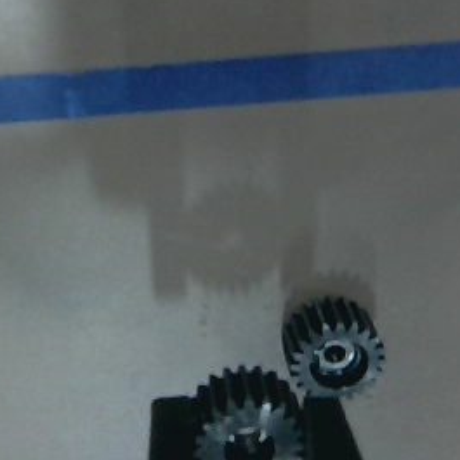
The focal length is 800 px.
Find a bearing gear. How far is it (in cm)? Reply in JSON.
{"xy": [250, 429], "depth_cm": 15.1}
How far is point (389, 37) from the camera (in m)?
0.162
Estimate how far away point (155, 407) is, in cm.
15.3
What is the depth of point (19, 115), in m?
0.163
